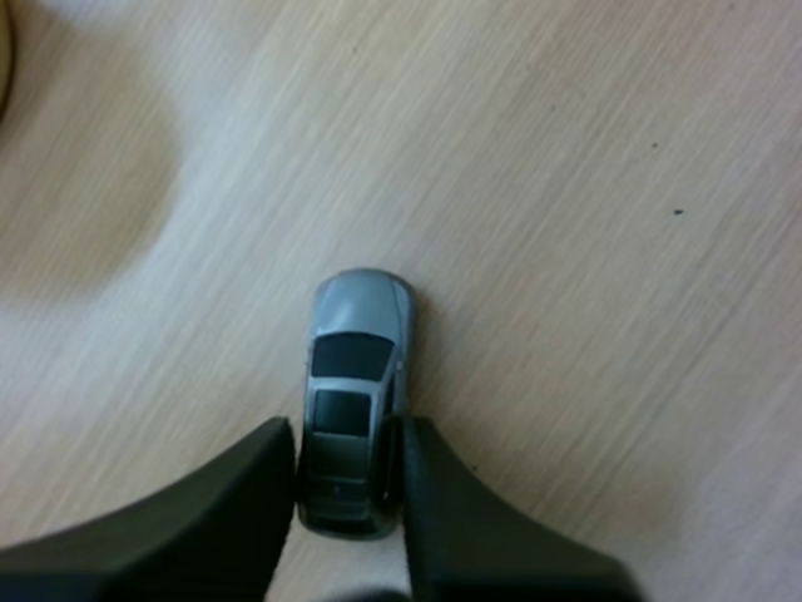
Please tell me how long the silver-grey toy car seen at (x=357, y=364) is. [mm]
62 millimetres

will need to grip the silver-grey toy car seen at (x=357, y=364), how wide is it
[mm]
25 millimetres

